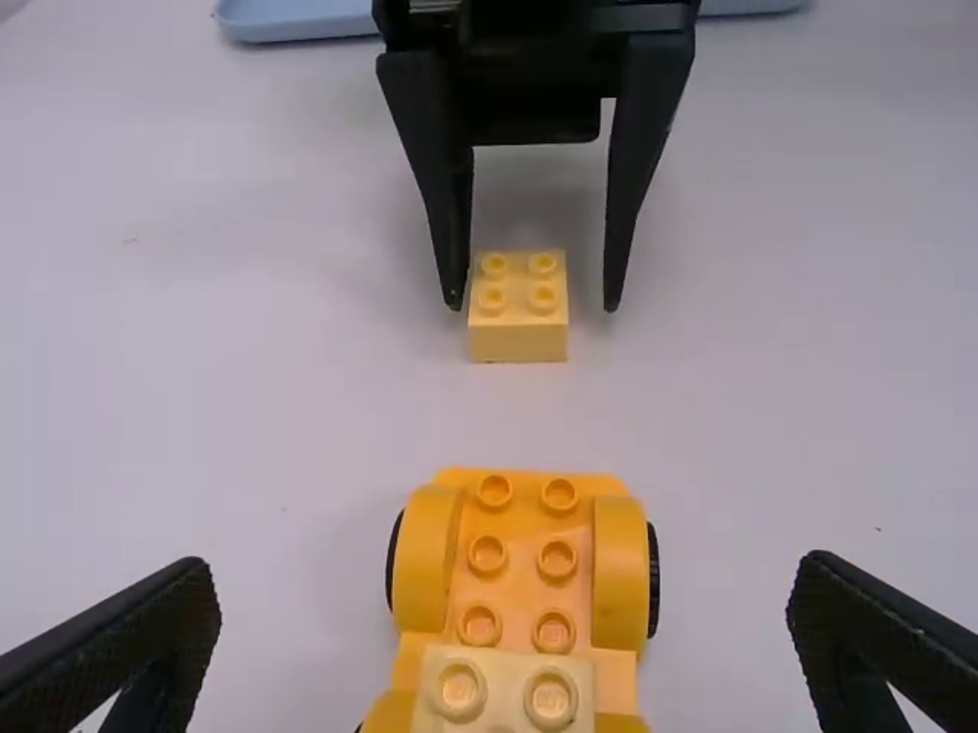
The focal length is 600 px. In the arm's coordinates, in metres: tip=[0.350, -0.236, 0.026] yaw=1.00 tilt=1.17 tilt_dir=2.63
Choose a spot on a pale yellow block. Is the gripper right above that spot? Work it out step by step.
Pale yellow block: pixel (505, 695)
Going straight down, the gripper lands at: (521, 635)
Gap right in the image: about -0.003 m
Gap up in the image: about -0.010 m
Image right, in the arm's axes = (cos(yaw), sin(yaw)) = (cos(1.00), sin(1.00)) = (0.540, 0.841)
Image up, in the arm's axes = (-sin(yaw), cos(yaw)) = (-0.841, 0.540)
Move = gap right * image right + gap up * image up = -0.003 * (0.540, 0.841) + (-0.010) * (-0.841, 0.540) = (0.007, -0.008) m
Goal = tip + move = (0.350, -0.236) + (0.007, -0.008) = (0.357, -0.244) m
Length of the move = sqrt(0.007^2 + (-0.008)^2) = 0.011 m
Lined up (within 0.02 m)? 0.011 < 0.02, so yes
